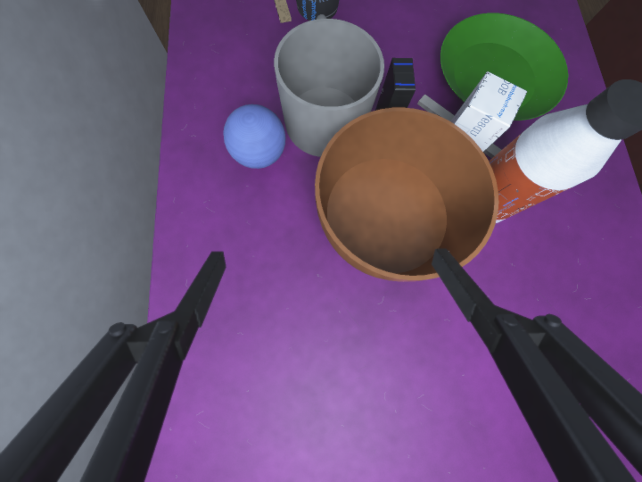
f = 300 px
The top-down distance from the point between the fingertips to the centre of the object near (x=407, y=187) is 9.4 cm.
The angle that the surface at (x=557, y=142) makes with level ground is 64°.
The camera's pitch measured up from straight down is 14°.
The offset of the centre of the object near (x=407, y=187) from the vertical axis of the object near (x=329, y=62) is 12.1 cm.
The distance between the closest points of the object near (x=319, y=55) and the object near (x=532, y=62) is 9.0 cm.
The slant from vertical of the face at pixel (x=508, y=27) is 52°.
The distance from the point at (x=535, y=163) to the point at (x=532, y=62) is 22.6 cm.
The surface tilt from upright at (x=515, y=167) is 0°.
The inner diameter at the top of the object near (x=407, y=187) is 13.7 cm.
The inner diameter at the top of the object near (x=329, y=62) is 8.4 cm.
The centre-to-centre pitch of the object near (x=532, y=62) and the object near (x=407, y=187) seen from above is 21.3 cm.
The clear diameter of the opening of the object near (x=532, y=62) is 13.7 cm.
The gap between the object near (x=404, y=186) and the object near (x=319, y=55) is 0.4 cm.
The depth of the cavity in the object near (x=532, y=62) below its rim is 1.7 cm.
